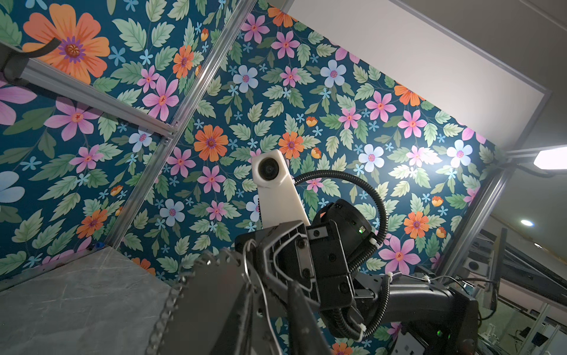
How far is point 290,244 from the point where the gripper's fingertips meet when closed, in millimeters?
76

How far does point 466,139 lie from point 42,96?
3.656 feet

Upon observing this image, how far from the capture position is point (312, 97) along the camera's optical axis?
0.69 meters

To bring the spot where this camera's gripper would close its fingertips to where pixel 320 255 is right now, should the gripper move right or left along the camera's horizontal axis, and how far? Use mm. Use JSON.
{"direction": "right", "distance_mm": 45}

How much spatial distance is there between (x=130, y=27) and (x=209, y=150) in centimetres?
35.9

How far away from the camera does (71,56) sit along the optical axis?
330 millimetres

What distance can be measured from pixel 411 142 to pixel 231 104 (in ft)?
2.10

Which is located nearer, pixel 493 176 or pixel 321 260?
pixel 321 260

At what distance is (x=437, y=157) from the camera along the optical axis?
688 mm

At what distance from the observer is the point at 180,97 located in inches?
25.16

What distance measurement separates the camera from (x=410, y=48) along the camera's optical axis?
2.325 ft

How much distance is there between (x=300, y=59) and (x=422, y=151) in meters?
0.52

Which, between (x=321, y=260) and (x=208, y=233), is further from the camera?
(x=208, y=233)

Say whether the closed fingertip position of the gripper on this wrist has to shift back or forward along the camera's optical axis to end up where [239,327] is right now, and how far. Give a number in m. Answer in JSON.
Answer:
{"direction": "back", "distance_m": 0.030}

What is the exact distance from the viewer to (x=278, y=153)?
0.20 meters

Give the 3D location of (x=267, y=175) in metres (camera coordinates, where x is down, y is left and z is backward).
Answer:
(-0.004, 0.005, -0.207)

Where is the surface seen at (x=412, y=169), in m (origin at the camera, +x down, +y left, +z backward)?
(-0.032, -0.488, -0.688)

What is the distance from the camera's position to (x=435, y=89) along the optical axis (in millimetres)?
701

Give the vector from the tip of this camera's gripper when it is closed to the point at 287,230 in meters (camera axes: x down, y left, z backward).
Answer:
(-0.014, -0.012, -0.060)

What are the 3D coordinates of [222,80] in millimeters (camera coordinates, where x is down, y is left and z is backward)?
(-322, 174, -690)

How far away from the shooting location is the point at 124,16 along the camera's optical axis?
1.210 ft

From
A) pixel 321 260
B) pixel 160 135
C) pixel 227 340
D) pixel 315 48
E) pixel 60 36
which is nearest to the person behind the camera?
pixel 227 340

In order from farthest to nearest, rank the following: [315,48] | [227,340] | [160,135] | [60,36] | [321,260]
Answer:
[315,48] > [160,135] > [60,36] > [321,260] > [227,340]

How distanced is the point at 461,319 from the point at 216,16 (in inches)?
33.69

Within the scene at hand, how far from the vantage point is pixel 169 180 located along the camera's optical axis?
69.0cm

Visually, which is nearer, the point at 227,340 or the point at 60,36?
the point at 227,340

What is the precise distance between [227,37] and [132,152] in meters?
0.47
